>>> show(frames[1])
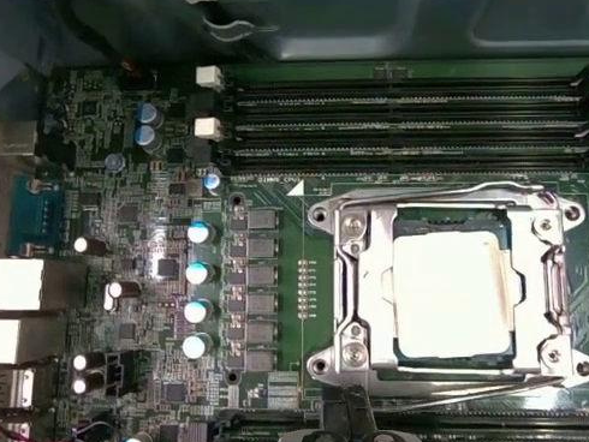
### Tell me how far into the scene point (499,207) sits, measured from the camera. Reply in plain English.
In this image, the depth of point (499,207) is roughly 17.0 cm.

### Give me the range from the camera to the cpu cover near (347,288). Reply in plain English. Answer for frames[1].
The z-distance from the camera to the cpu cover near (347,288) is 17.1 cm.

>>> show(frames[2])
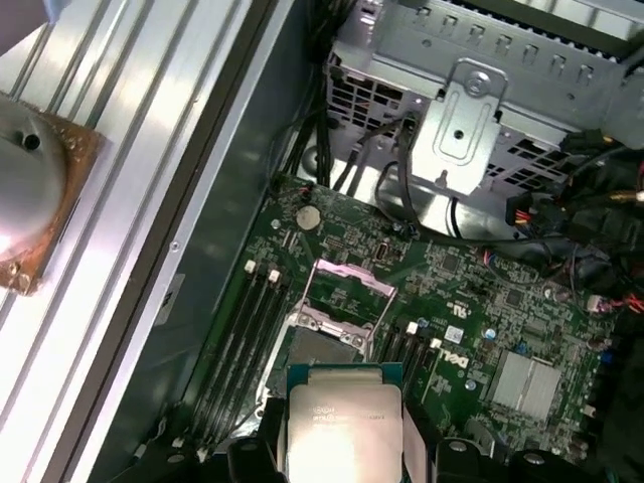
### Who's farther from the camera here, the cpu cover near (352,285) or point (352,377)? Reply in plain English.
Between the cpu cover near (352,285) and point (352,377), the more distant from the lens is the cpu cover near (352,285).

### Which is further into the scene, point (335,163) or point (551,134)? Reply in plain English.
As for point (335,163) and point (551,134), the farther away is point (335,163).

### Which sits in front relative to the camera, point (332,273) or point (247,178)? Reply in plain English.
Of point (332,273) and point (247,178), nearest the camera position is point (247,178).

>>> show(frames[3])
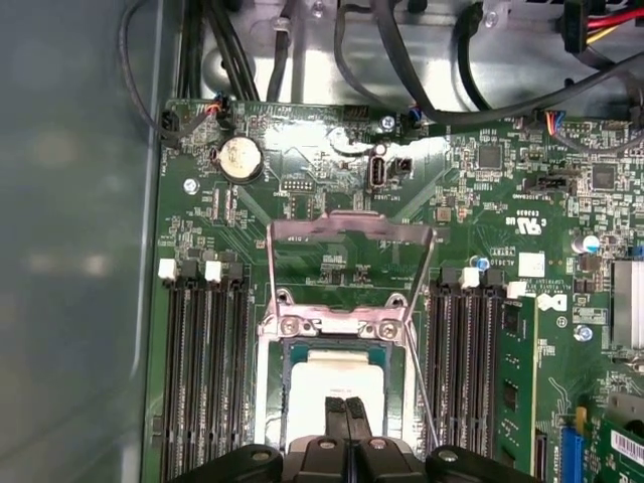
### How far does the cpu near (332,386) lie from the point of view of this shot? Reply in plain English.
The camera is separated from the cpu near (332,386) by 18.1 cm.

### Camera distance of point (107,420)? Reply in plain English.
The z-distance from the camera to point (107,420) is 16.0 cm.

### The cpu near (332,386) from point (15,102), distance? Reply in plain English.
Going straight from the cpu near (332,386) to point (15,102) covers 15.4 cm.

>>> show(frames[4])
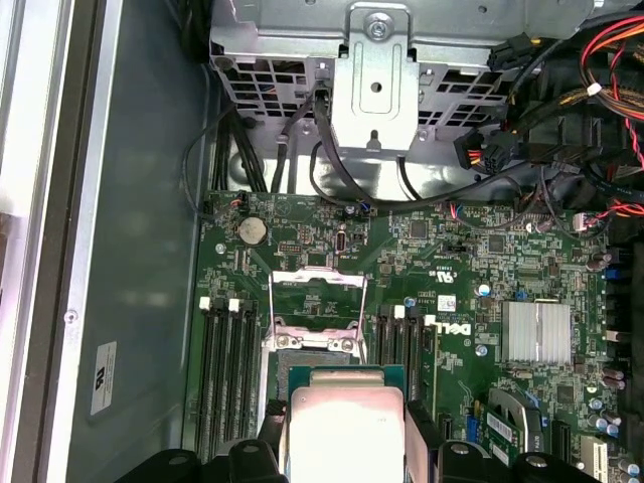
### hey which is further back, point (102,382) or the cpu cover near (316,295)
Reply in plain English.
Of point (102,382) and the cpu cover near (316,295), the one with the larger depth is the cpu cover near (316,295).

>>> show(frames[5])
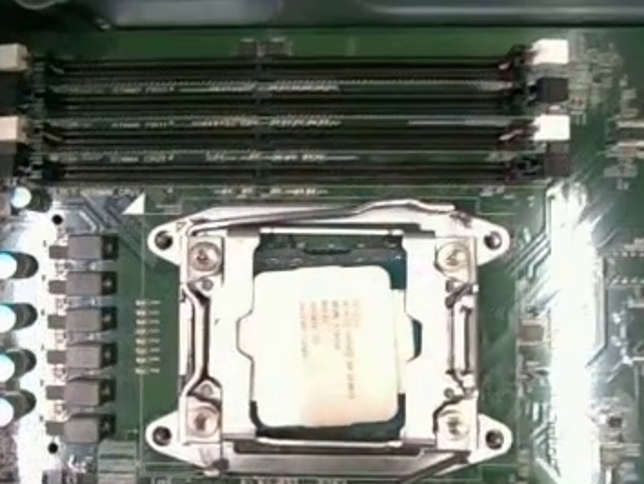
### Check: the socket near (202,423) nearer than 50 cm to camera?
Yes

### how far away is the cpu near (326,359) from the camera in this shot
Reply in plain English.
From where the picture was taken, the cpu near (326,359) is about 19.7 cm away.

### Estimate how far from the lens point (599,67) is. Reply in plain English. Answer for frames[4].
Point (599,67) sits 22.3 cm from the camera.

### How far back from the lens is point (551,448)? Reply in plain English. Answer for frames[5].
The z-distance from the camera to point (551,448) is 20.5 cm.

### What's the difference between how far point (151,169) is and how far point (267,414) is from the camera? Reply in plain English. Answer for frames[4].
The distance from the camera to point (151,169) minus the distance to point (267,414) comes out to 7.6 cm.

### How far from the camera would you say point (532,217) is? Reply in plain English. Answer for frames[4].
The distance between the lens and point (532,217) is 29.6 cm.

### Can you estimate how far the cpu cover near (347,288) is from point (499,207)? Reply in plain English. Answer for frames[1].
The estimated distance from the cpu cover near (347,288) to point (499,207) is 6.3 cm.

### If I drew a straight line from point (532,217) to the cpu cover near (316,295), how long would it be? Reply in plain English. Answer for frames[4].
distance from point (532,217) to the cpu cover near (316,295) is roughly 17.2 cm

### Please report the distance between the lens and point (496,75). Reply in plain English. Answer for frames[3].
The camera is separated from point (496,75) by 21.3 cm.

